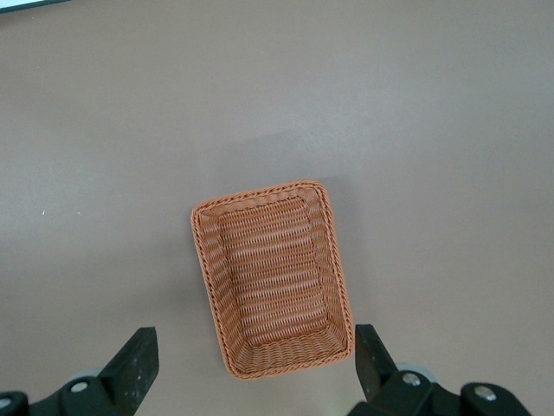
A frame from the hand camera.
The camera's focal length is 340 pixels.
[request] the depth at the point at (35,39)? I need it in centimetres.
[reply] 61.2 cm
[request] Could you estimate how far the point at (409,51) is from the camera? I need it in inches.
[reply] 24.1 in
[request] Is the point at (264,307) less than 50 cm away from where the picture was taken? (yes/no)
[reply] no
